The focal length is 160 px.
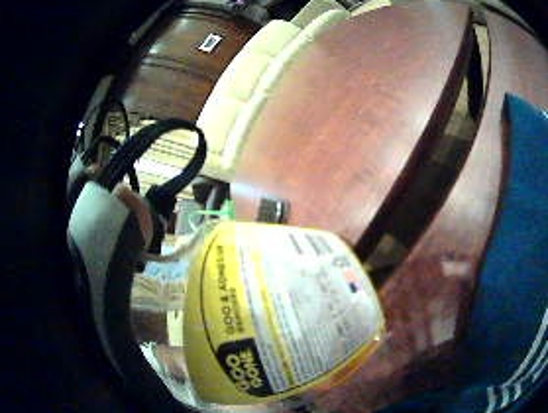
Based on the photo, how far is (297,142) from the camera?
147 millimetres

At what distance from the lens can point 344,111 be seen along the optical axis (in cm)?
9.8

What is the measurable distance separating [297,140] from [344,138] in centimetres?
6.1

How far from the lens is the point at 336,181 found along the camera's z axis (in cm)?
9.6

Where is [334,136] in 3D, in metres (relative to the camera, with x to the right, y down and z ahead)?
(0.042, -0.051, 0.103)

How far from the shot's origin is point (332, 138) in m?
0.105

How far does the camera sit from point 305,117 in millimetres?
144

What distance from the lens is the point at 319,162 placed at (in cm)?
11.5

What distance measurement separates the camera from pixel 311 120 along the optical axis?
0.134 metres

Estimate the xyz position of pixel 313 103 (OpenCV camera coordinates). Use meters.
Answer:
(0.033, -0.104, 0.137)

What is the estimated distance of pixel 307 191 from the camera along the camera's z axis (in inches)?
4.80

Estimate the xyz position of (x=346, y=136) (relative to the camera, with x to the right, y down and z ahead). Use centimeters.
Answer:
(4.6, -4.7, 9.3)

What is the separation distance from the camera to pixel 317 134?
0.122 meters
